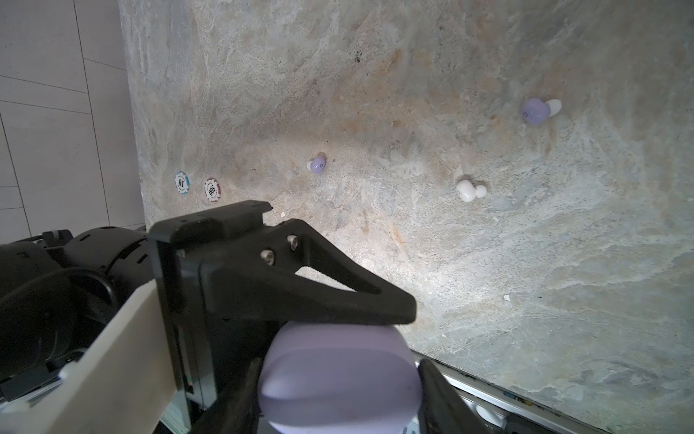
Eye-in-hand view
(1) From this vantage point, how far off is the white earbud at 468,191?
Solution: 24.4 cm.
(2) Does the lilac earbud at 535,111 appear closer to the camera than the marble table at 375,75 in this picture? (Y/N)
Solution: Y.
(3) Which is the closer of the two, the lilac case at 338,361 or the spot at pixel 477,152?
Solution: The lilac case at 338,361.
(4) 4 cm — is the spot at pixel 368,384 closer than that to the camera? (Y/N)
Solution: N.
